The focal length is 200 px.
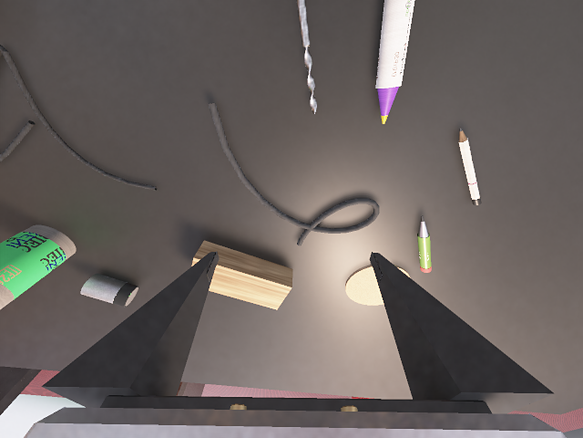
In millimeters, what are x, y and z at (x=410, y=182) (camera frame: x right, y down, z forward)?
(125, -39, 210)

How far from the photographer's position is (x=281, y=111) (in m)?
0.179

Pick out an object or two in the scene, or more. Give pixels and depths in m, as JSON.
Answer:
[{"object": "block", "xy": [247, 276], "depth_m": 0.259}, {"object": "coaster", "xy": [365, 286], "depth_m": 0.303}, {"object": "pencil", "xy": [469, 168], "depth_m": 0.193}, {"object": "marker", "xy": [393, 51], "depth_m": 0.139}]

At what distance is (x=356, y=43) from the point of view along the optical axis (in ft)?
0.493

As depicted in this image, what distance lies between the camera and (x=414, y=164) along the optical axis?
0.200 meters

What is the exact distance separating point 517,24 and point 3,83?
41.4 cm

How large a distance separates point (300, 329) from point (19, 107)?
1.530ft

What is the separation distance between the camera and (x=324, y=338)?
408 millimetres

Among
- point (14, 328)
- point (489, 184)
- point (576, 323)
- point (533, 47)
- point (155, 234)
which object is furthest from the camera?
point (14, 328)

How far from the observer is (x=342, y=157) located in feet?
0.653

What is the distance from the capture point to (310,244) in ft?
0.870

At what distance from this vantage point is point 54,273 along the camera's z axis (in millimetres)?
327

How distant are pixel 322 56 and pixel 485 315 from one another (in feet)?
1.492

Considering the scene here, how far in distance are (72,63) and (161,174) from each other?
0.341ft

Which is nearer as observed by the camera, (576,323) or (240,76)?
(240,76)

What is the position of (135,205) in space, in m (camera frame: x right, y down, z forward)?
(-0.190, -0.016, 0.244)

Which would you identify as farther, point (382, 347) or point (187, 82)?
point (382, 347)

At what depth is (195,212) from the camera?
0.245m
